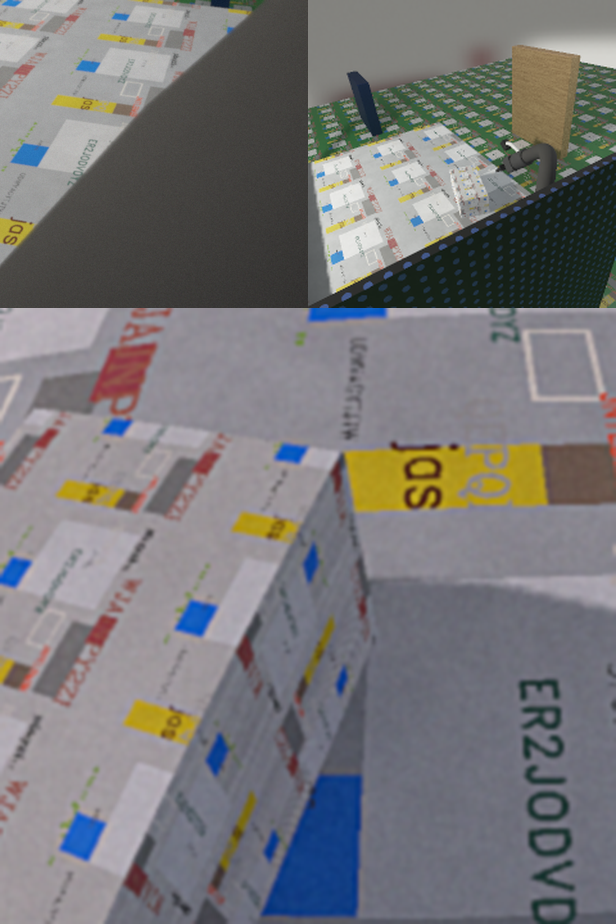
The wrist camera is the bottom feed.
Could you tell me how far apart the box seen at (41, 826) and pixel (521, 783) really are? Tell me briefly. roughly 159 mm
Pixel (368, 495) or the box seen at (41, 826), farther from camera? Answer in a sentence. Pixel (368, 495), it's more distant.
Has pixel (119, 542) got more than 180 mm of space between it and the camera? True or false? True.
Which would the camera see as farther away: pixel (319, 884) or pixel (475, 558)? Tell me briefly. pixel (475, 558)
